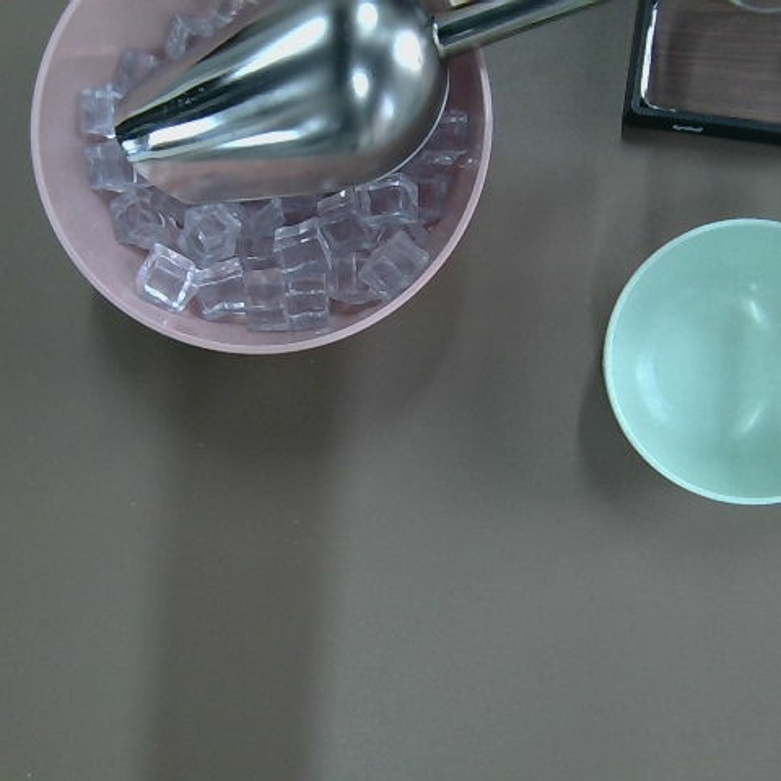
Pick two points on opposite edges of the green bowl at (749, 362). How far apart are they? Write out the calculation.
Real span ≈ 13.6 cm
Edges: (749, 220), (749, 503)
Apparent span = 503 − 220 = 283 px
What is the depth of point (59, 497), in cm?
41.8
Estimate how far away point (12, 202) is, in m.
0.426
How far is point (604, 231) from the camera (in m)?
0.419
